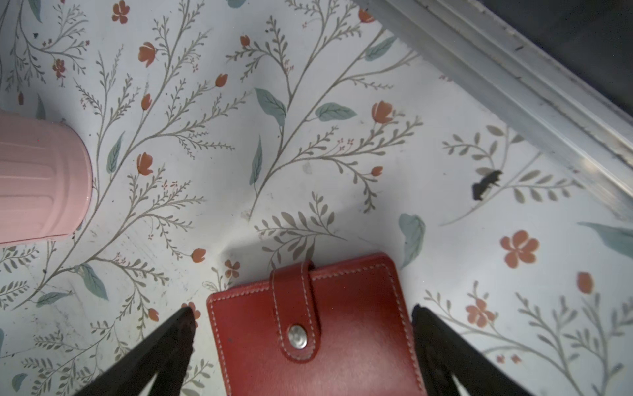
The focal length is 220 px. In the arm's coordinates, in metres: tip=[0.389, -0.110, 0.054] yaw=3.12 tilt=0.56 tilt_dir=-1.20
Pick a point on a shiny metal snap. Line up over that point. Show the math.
Shiny metal snap: at (297, 336)
Going straight down, the gripper lands at: (310, 303)
Gap right in the image: about -0.006 m
Gap up in the image: about -0.015 m
Image right, in the arm's axes = (cos(yaw), sin(yaw)) = (cos(3.12), sin(3.12)) = (-1.000, 0.022)
Image up, in the arm's axes = (-sin(yaw), cos(yaw)) = (-0.022, -1.000)
Move = gap right * image right + gap up * image up = -0.006 * (-1.000, 0.022) + (-0.015) * (-0.022, -1.000) = (0.006, 0.015) m
New position = tip + move = (0.389, -0.110) + (0.006, 0.015) = (0.395, -0.095) m
Length of the move = sqrt(0.006^2 + 0.015^2) = 0.016 m
Lined up already (within 0.02 m)? 0.016 < 0.02, so yes
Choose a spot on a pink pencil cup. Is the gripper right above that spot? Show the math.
Pink pencil cup: at (45, 160)
Going straight down, the gripper lands at: (310, 303)
Gap right in the image: about -0.179 m
Gap up in the image: about 0.073 m
Image right, in the arm's axes = (cos(yaw), sin(yaw)) = (cos(3.12), sin(3.12)) = (-1.000, 0.022)
Image up, in the arm's axes = (-sin(yaw), cos(yaw)) = (-0.022, -1.000)
Move = gap right * image right + gap up * image up = -0.179 * (-1.000, 0.022) + 0.073 * (-0.022, -1.000) = (0.177, -0.077) m
New position = tip + move = (0.389, -0.110) + (0.177, -0.077) = (0.566, -0.187) m
Length of the move = sqrt(0.177^2 + (-0.077)^2) = 0.193 m
Lined up (within 0.02 m)? 0.193 >= 0.02, so no
